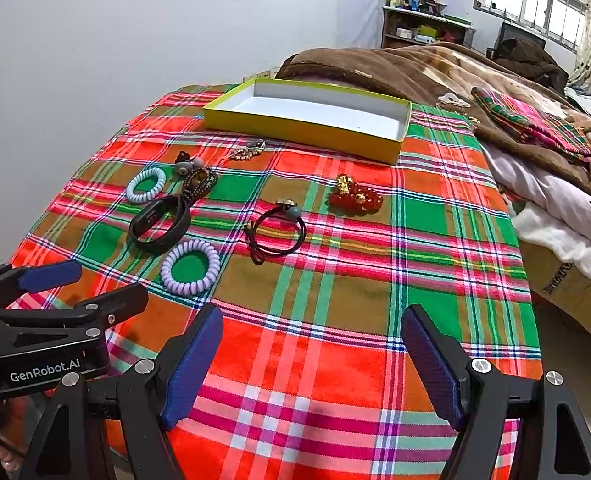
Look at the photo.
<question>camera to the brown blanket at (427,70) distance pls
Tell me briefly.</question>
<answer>It's about 63.4 cm away.</answer>
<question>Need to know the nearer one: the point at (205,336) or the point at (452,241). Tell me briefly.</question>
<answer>Should be the point at (205,336).</answer>
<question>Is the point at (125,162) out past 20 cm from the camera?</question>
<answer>yes</answer>
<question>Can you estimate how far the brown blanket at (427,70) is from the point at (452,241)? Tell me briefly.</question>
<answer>Approximately 67.1 cm.</answer>
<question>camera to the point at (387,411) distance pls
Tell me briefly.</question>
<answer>Looks like 14.3 cm.</answer>
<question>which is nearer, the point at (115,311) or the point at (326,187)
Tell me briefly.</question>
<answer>Looks like the point at (115,311).</answer>
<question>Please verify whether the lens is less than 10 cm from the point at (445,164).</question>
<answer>no</answer>
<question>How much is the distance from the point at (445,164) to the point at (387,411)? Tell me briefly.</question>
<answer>Just about 29.2 cm.</answer>
